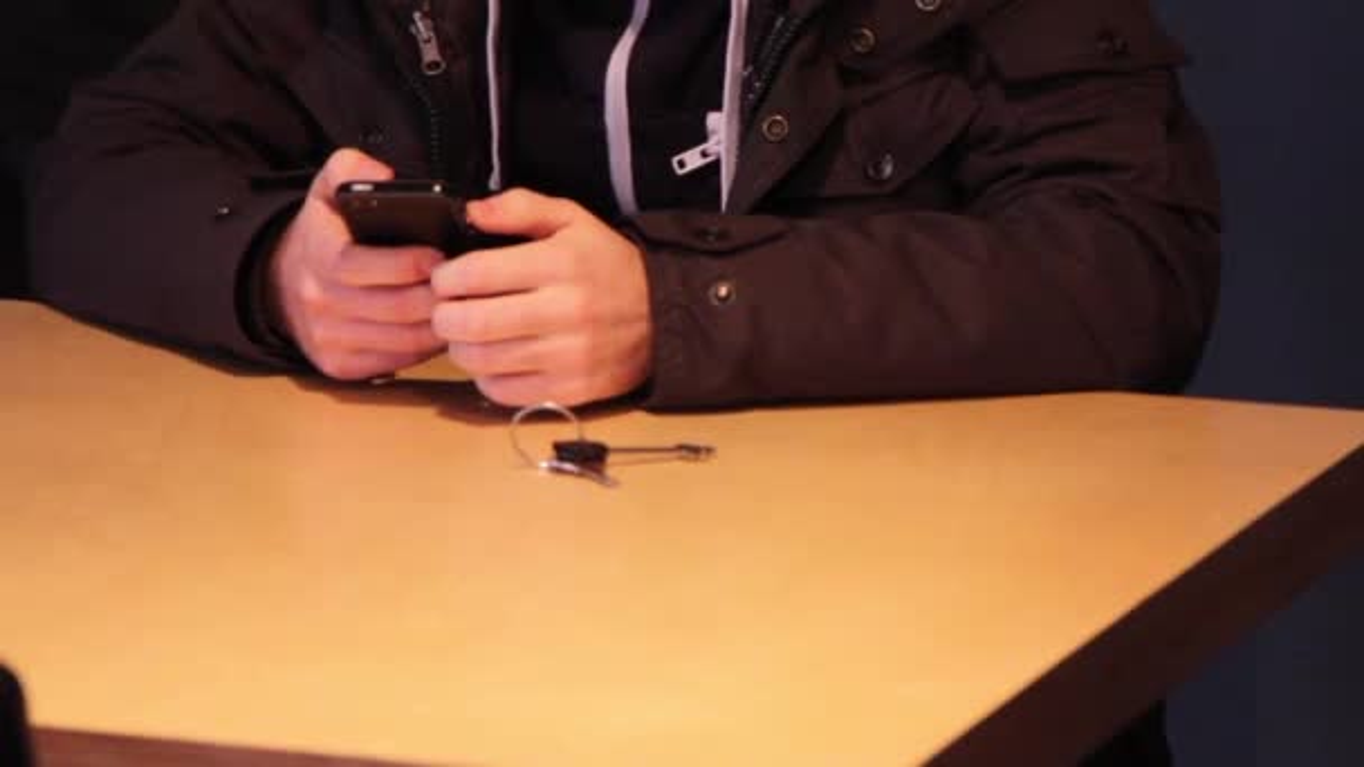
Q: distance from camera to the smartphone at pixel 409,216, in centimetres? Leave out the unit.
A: 156.3
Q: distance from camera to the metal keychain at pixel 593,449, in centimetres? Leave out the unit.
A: 147.2
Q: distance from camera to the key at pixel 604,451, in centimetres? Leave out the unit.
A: 147.4
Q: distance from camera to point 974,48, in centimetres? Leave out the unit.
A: 176.6
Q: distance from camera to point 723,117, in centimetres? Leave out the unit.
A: 181.3
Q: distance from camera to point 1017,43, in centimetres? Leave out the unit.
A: 174.3
